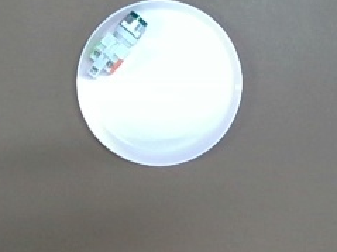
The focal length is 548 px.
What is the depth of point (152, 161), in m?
0.63
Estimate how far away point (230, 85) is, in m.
0.61
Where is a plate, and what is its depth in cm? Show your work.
Pixel: (179, 100)
Endpoints: (159, 0), (159, 166)
Apparent size = 166 - 0 = 166 px
Physical size ~ 18.5 cm
Depth = focal length * physical size / apparent size = 548 * 18.5 / 166 = 61.1 cm
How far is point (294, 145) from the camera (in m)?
0.63
